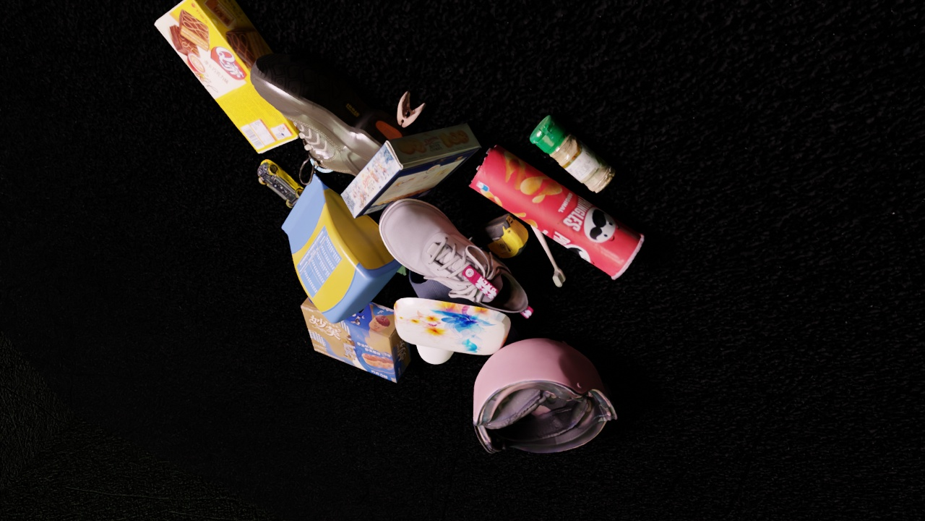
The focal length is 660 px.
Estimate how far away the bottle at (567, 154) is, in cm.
82.4
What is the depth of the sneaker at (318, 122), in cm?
95.0
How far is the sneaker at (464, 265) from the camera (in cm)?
95.1
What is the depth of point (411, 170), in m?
0.875
